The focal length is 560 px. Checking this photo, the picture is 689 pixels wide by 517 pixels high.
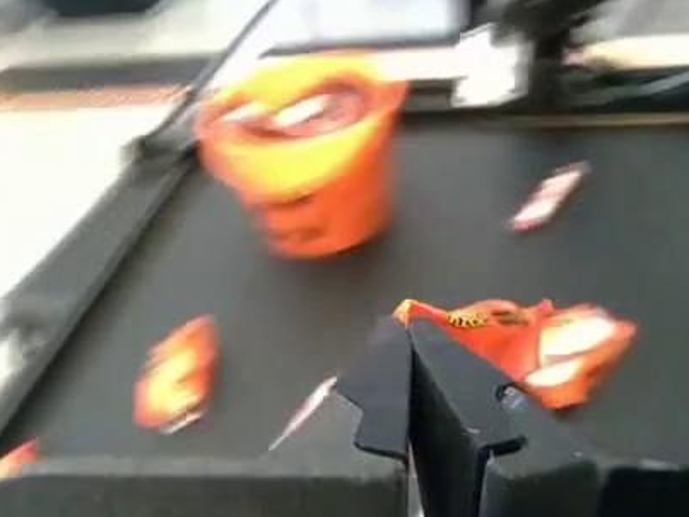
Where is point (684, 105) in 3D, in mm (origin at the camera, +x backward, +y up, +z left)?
(-517, 146, -324)

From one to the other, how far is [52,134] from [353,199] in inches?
106.82

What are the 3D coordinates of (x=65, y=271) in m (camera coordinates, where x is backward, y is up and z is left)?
(-0.503, -0.012, 0.252)

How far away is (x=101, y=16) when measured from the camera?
389.9 centimetres

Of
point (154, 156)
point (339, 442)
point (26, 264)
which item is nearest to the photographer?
point (339, 442)

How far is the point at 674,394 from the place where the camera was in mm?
321

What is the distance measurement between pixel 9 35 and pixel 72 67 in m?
1.125

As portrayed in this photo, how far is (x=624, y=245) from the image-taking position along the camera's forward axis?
412 mm

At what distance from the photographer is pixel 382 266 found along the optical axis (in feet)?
1.445

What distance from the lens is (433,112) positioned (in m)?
0.587

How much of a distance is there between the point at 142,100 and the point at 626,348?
285.9 cm

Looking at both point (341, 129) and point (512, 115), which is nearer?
point (341, 129)

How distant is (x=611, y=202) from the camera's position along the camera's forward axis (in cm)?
44.9

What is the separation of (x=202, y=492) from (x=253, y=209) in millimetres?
498

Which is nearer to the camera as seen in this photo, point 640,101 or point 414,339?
point 414,339

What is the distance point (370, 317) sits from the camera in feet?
1.324

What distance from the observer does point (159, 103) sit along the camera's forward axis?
2.734 m
